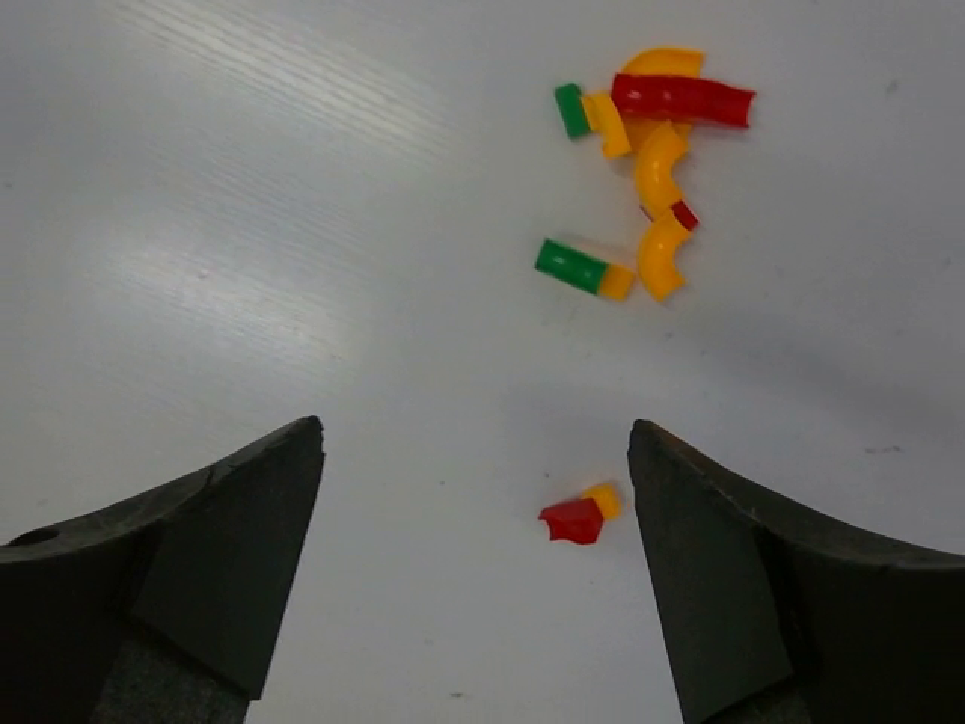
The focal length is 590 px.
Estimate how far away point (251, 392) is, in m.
0.322
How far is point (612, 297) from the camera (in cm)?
29.5
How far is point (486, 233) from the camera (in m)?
0.297
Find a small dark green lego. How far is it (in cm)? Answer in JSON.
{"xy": [567, 94], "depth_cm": 27.5}
